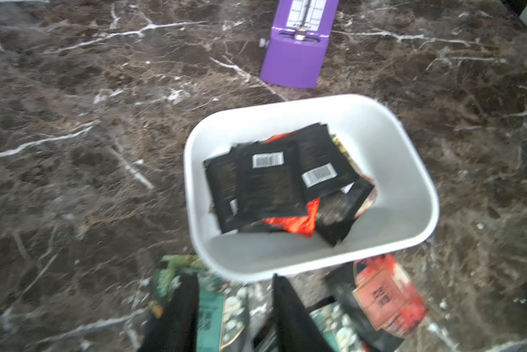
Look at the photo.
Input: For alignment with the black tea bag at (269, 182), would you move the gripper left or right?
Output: Right, that's it.
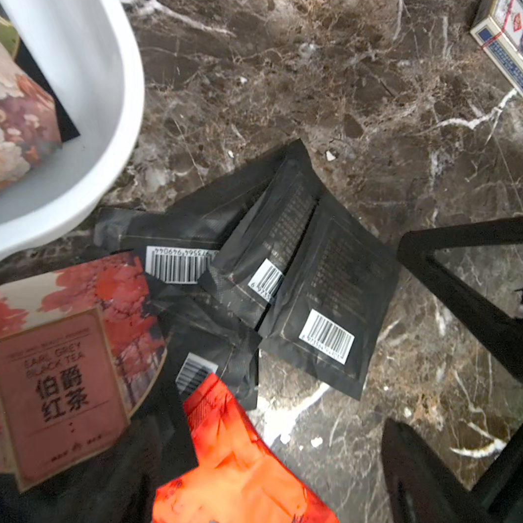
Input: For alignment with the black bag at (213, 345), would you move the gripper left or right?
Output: Left, that's it.
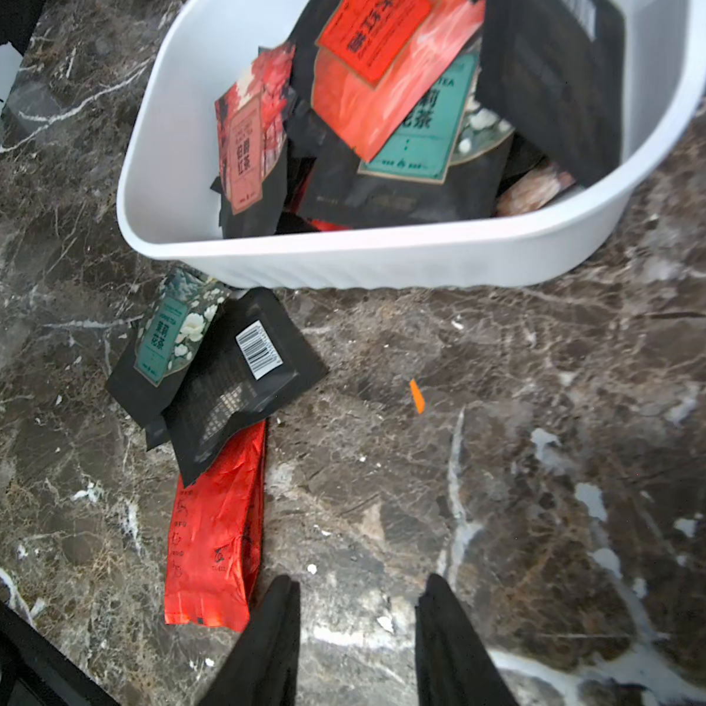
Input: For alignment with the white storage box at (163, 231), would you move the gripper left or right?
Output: Left, that's it.
